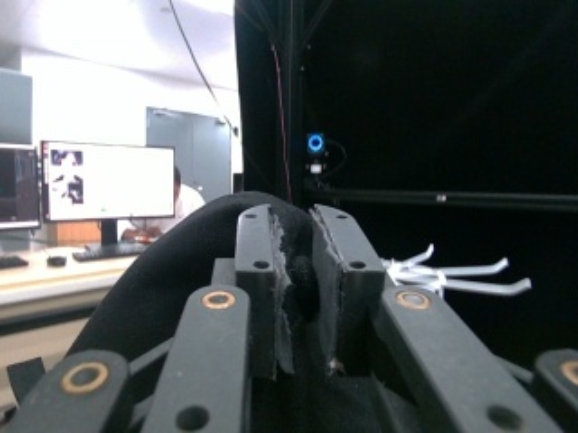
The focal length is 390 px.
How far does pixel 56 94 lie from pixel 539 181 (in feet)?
13.977

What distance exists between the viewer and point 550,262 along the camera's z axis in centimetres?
113.8

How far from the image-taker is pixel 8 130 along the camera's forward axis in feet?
5.662

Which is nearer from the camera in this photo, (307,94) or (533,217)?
(533,217)

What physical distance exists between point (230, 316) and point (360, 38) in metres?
1.592

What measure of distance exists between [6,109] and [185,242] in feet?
6.976

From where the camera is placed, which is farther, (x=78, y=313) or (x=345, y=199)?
(x=345, y=199)

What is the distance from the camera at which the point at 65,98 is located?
3.905 metres

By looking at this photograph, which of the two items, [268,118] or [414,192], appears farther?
[268,118]

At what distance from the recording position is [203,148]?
5172 millimetres

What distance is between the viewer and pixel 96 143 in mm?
1746

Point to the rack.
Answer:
(456, 271)

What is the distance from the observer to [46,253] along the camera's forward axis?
165.5cm

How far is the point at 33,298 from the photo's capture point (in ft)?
3.780

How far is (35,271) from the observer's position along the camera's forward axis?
1.348 metres

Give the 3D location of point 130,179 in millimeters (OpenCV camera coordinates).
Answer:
(-782, -183, 1872)

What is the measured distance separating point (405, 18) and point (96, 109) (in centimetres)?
378.6

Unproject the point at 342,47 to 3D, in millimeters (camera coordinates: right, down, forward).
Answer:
(202, -653, 1537)
